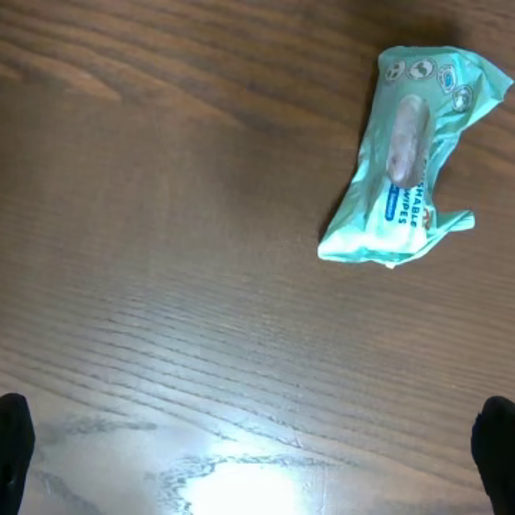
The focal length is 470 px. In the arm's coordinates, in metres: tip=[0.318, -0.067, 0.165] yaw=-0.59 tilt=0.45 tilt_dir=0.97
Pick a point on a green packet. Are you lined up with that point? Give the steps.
Green packet: pixel (441, 86)
Going straight down, the gripper lands at: (245, 313)
Offset right in the picture ~ 0.094 m
Offset up in the picture ~ 0.117 m
Picture right, in the arm's axes = (cos(yaw), sin(yaw)) = (cos(-0.59), sin(-0.59)) = (0.831, -0.556)
Picture up, in the arm's axes = (-sin(yaw), cos(yaw)) = (0.556, 0.831)
Move = offset right * picture right + offset up * picture up = 0.094 * (0.831, -0.556) + 0.117 * (0.556, 0.831) = (0.143, 0.045) m
Target = tip + move = (0.318, -0.067) + (0.143, 0.045) = (0.461, -0.022) m
Length of the move = sqrt(0.143**2 + 0.045**2) = 0.150 m
Lined up (within 0.02 m)? 0.150 >= 0.02, so no
